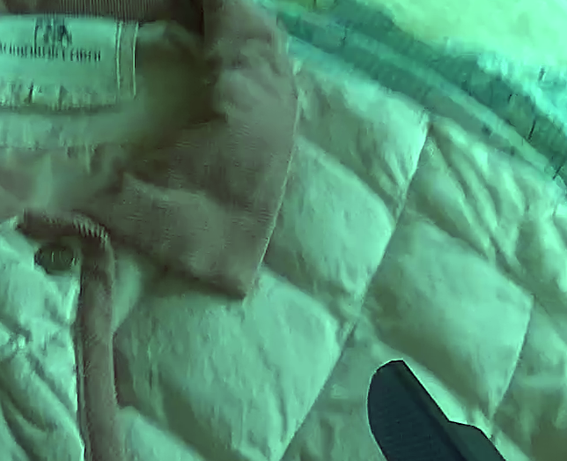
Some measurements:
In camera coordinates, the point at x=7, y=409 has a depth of 5.8in.
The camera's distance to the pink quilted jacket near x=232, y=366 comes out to 7.1in.
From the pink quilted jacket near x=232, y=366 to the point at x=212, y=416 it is 0.7in.
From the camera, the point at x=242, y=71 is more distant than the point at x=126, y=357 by 2.5in.
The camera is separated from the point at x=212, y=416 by 6.6in.
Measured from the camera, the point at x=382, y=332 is 8.0in away.
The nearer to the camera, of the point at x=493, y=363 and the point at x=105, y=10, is the point at x=493, y=363.
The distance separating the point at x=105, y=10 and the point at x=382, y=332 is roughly 8.4in.
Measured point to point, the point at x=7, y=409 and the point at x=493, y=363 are 7.1in apart.
